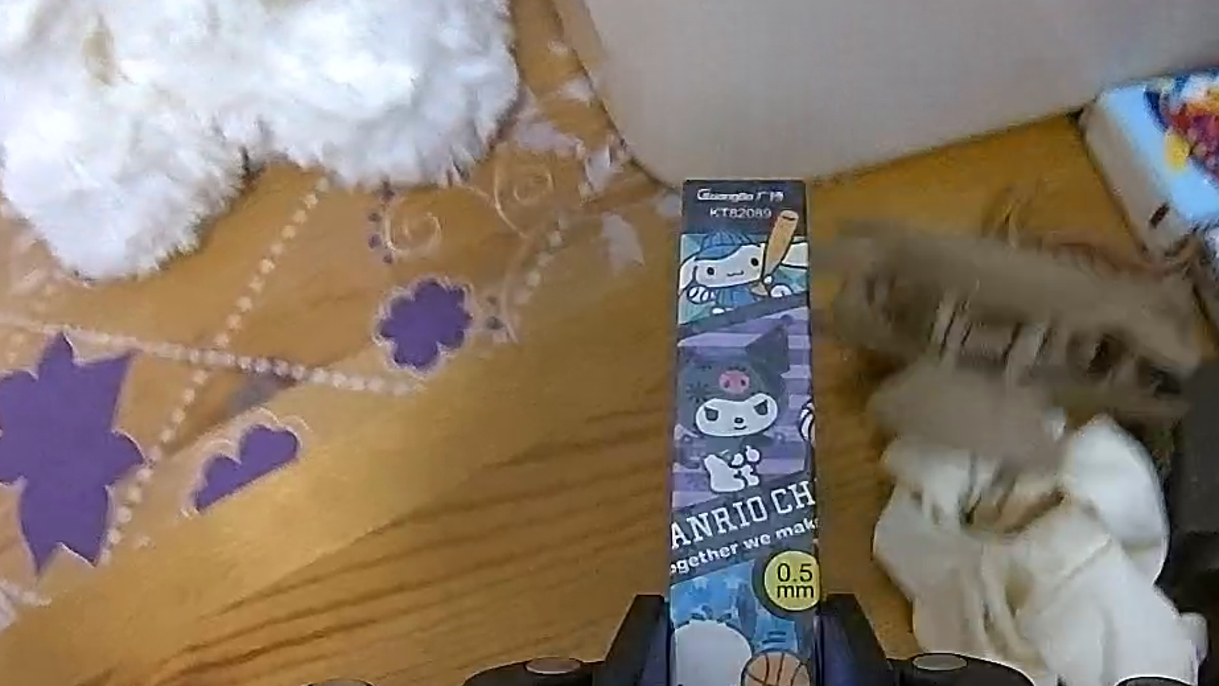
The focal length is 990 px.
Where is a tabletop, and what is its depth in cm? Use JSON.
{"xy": [486, 446], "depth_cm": 24.5}
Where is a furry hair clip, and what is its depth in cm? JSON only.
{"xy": [1001, 327], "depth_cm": 21.4}
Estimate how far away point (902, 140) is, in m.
0.262
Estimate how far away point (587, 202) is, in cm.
28.0
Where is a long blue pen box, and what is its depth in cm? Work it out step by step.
Location: (746, 498)
Opposite edges: (668, 536), (816, 536)
Apparent size = 816 - 668 = 148 px
Actual size ≈ 2.1 cm
Distance from the camera = focal length × actual size / apparent size = 990 × 2.1 / 148 = 14.0 cm
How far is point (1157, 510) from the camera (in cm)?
19.8
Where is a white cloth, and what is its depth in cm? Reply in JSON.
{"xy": [1028, 565], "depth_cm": 19.6}
